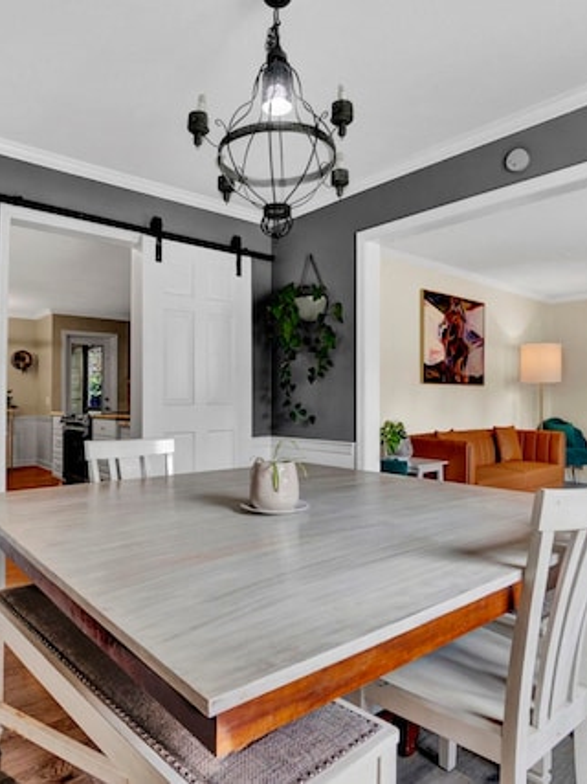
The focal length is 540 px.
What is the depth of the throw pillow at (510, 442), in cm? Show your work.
Edge pixels: (508, 426), (508, 462)
Actual size ~ 37.4 cm
Size in the image = 462 - 426 = 36 px
Distance = focal length * actual size / size in the image = 540 * 37.4 / 36 = 561.0 cm
